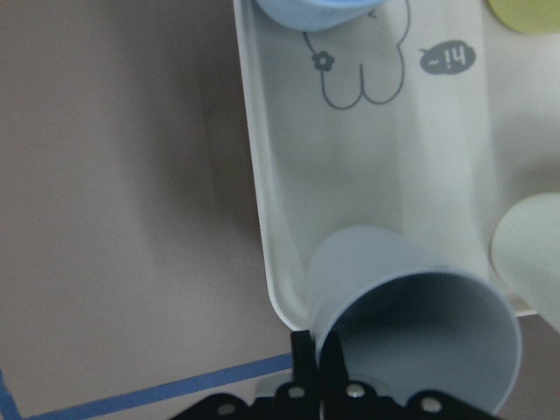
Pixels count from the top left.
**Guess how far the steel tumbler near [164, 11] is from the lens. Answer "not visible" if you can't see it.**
not visible

**Give a pixel on any pale grey plastic tumbler, and its distance along the optical axis in cm. Answer "not visible" if you can't see it.**
[385, 280], 14.5 cm

